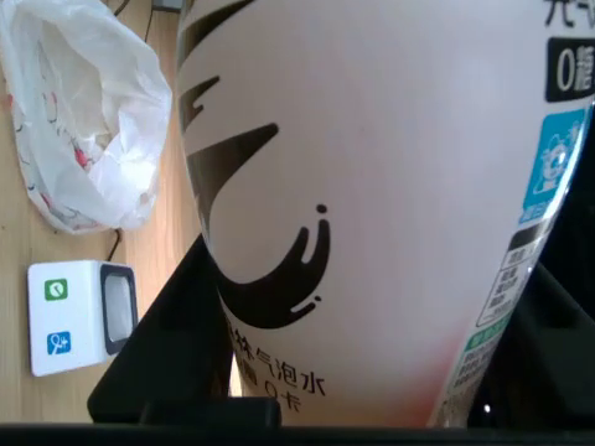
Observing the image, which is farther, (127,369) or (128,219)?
(128,219)

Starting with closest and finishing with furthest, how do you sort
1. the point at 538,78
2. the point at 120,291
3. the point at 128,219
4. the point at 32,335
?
the point at 538,78, the point at 32,335, the point at 120,291, the point at 128,219

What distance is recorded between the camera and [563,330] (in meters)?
0.074

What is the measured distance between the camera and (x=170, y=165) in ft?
2.595

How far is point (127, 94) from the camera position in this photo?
608mm

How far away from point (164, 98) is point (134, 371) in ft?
1.941

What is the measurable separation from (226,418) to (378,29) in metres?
0.058

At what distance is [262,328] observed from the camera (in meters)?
0.074

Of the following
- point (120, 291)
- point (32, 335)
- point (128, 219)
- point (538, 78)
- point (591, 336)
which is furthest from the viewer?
point (128, 219)

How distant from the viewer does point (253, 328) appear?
0.075 meters

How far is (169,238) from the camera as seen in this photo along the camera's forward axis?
0.765 m

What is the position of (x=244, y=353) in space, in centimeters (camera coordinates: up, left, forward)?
(-2.6, 1.0, 8.2)

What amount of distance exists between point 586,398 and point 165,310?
78mm

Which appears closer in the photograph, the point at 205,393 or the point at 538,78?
the point at 538,78

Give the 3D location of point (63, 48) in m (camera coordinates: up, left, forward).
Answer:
(0.212, 0.283, 0.510)

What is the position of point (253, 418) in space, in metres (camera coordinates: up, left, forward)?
(-0.029, 0.006, 0.061)

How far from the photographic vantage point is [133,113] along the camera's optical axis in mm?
616

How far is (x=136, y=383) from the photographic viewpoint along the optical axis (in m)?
0.071

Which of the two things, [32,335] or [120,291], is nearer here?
[32,335]

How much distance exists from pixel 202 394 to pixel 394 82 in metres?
0.060

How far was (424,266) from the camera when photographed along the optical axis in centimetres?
5.9

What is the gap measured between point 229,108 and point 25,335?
1.256 ft

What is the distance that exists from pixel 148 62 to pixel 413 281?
1.928ft
